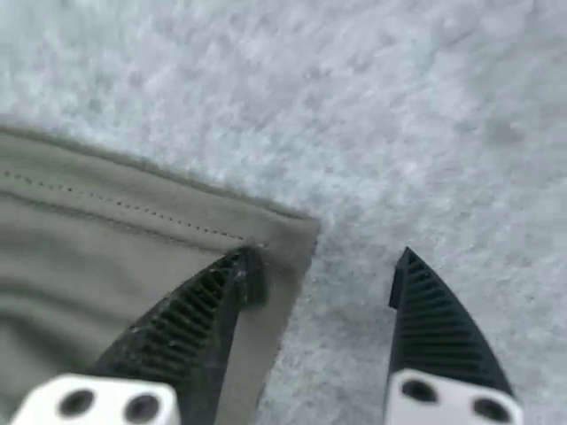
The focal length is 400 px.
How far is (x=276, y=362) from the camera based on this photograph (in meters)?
0.14

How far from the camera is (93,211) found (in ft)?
0.38

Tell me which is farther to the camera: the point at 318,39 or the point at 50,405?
the point at 318,39

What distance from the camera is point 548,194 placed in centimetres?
12.8

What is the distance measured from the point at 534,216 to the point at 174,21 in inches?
4.87

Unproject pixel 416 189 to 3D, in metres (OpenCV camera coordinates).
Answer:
(0.043, -0.006, 0.124)

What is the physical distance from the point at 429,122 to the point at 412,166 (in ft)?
0.04

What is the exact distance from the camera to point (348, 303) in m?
0.13

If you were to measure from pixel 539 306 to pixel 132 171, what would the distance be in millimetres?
141

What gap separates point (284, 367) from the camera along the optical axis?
136 millimetres

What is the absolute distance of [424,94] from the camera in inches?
4.60

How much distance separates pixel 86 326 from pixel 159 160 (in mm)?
58

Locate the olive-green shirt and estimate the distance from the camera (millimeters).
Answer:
[107, 229], 119 millimeters

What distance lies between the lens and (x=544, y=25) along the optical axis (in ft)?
0.38

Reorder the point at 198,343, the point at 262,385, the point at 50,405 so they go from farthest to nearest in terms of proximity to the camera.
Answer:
1. the point at 262,385
2. the point at 198,343
3. the point at 50,405

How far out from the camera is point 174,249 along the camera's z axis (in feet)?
0.41

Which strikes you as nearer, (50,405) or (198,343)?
(50,405)

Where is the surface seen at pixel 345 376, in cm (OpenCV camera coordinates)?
(2.3, 5.9, 13.9)
